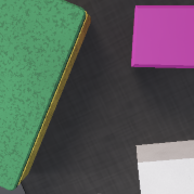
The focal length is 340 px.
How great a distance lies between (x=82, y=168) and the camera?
22.2 cm

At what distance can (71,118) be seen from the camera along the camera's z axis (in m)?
0.219

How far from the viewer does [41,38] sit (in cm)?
18.3

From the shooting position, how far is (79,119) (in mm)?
219
